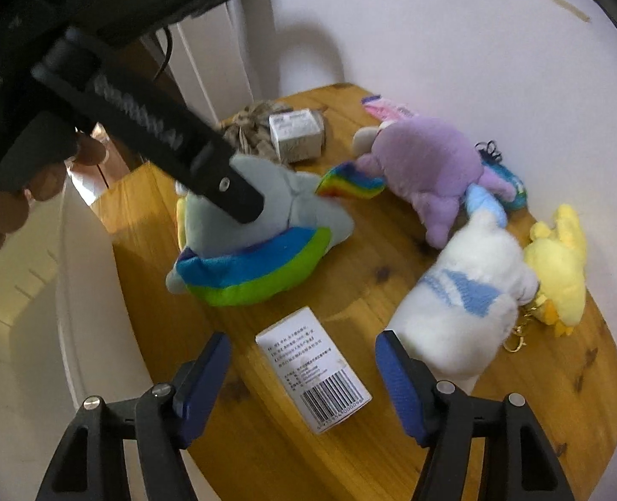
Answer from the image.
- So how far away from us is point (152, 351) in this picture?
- 15.2 cm
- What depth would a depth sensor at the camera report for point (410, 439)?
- 12.0 cm
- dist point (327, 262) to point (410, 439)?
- 13.4 cm
